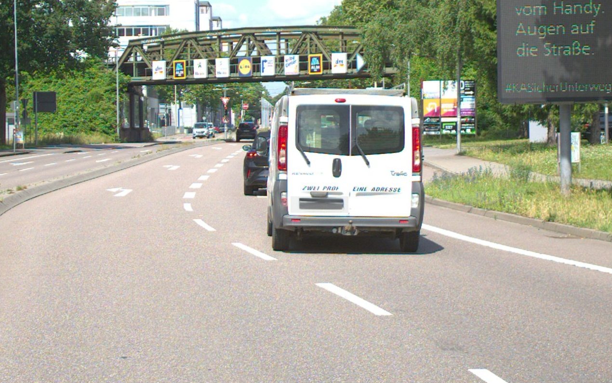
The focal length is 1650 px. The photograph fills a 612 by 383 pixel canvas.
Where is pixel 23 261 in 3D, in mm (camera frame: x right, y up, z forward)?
(-3265, -805, 18993)

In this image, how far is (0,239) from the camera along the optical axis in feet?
74.3

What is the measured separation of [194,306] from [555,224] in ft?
44.1

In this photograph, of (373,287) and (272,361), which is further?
(373,287)

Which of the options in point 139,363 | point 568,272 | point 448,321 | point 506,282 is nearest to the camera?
point 139,363

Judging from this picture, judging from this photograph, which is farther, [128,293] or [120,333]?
[128,293]

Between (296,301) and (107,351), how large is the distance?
149 inches

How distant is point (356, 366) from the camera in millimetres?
10614

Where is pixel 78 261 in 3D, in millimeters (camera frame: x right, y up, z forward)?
(-2633, -809, 19082)

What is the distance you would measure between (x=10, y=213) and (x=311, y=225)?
33.5ft

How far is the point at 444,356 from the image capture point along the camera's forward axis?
11.3 meters

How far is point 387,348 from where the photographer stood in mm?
11526

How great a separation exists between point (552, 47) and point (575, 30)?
0.54 m

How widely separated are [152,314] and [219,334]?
1420 millimetres

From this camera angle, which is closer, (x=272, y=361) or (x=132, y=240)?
(x=272, y=361)

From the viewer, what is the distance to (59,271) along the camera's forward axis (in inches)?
690

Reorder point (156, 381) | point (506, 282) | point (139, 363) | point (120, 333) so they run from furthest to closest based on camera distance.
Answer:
point (506, 282)
point (120, 333)
point (139, 363)
point (156, 381)

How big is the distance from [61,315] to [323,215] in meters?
6.55

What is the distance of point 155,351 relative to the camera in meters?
11.4

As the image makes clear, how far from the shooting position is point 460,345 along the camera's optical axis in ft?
39.1

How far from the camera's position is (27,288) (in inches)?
616

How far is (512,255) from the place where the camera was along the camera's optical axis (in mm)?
20807

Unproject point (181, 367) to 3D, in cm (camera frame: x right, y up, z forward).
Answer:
(-79, -111, 1051)
